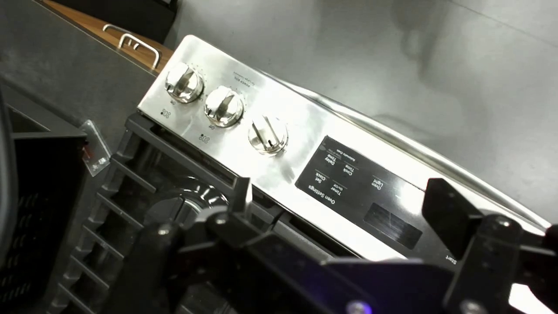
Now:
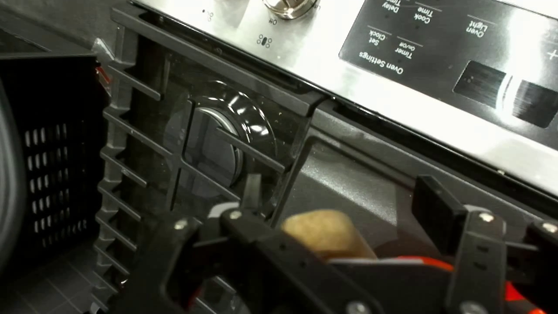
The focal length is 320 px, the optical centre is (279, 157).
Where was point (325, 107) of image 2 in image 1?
[284, 219]
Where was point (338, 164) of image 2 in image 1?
hidden
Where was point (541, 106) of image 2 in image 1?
[409, 236]
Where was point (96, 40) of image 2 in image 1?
[87, 121]
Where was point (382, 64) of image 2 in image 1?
[322, 195]
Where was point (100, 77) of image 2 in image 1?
[84, 154]
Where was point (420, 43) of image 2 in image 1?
[345, 186]
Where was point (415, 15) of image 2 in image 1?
[343, 169]
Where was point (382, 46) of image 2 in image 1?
[323, 184]
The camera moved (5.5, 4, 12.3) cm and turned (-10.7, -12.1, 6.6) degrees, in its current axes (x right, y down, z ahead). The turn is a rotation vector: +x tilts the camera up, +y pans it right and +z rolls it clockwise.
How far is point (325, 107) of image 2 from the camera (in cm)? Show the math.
Match in image 1: (284, 219)
Lens distortion: small
Without the rotation = (284, 219) rotated by (10.7, 12.1, -6.6) degrees = (356, 154)
Shift in y = 154 - 107 = 47 px
Pixels from centre = 154 - 157 = -3 px
Depth = (focal length * move down - pixels from centre * move ahead) / shift = (320 * 4 - (-3) * 12.3) / 47 = (1280 - (-36.9)) / 47 = 1316.9 / 47 = 28.0 cm
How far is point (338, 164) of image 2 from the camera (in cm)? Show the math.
Match in image 1: hidden, so can't triangulate
Depth by eye ≈ 28.2 cm
